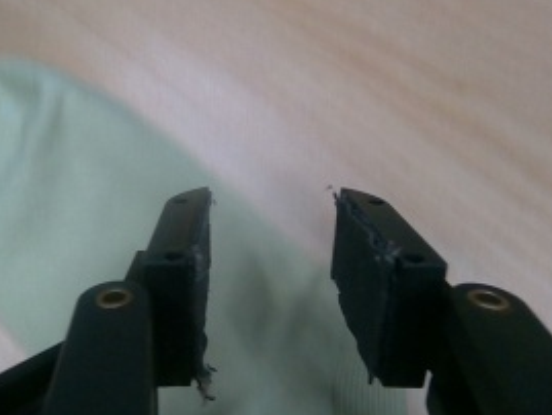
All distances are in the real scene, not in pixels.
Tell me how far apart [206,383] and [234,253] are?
39 mm

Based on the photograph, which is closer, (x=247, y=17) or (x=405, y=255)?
(x=405, y=255)

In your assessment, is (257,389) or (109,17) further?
(109,17)

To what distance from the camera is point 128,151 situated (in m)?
0.148

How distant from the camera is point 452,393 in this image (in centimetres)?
6.8

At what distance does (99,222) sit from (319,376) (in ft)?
0.262

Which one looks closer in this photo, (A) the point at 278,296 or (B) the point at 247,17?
(A) the point at 278,296

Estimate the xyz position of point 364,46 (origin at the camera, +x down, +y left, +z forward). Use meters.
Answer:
(-0.063, -0.034, 0.179)

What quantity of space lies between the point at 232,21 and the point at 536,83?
11.9cm

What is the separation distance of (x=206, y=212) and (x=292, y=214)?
0.056 metres

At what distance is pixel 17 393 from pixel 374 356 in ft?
0.188

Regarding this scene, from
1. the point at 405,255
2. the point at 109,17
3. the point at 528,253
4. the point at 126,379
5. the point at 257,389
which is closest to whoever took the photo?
the point at 126,379

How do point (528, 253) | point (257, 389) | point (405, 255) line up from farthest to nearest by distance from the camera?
1. point (528, 253)
2. point (257, 389)
3. point (405, 255)

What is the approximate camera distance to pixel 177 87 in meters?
0.161

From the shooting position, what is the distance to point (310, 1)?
186 millimetres

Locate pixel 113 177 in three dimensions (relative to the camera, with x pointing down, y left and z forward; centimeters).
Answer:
(-1.0, 5.4, 14.3)

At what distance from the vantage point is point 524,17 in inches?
7.68

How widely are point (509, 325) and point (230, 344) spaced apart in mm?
77

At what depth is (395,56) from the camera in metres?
0.178

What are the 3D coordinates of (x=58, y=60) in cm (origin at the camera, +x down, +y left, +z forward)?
(-5.6, 8.2, 16.0)

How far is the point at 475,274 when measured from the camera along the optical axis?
0.475ft

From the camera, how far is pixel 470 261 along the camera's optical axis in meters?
0.146

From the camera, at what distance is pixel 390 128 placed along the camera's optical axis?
16.4 centimetres
